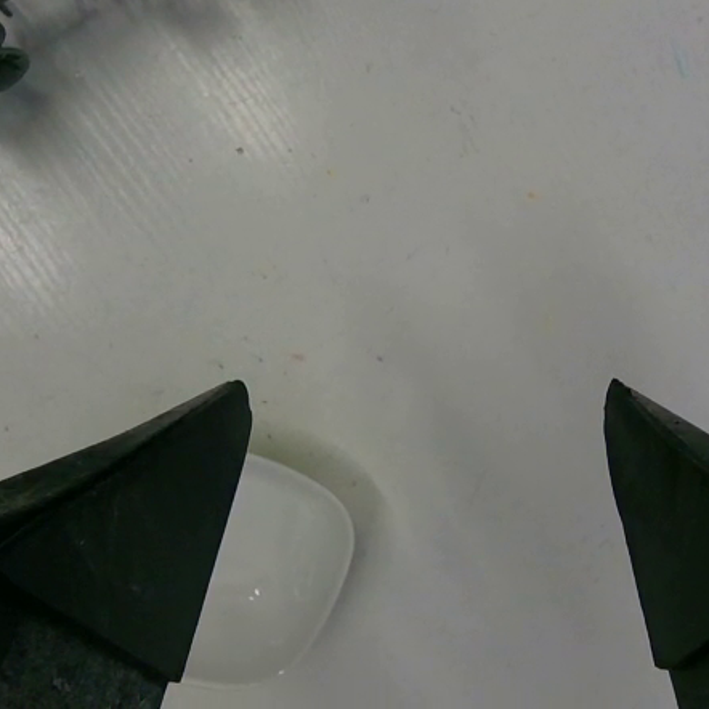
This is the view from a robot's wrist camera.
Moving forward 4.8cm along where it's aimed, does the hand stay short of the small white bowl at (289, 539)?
No.
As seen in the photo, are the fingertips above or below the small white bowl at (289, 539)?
In the photo, the fingertips are above the small white bowl at (289, 539).
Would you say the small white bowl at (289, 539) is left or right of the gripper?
The answer is left.
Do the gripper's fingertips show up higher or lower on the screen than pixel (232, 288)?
The gripper's fingertips are lower in the camera image.
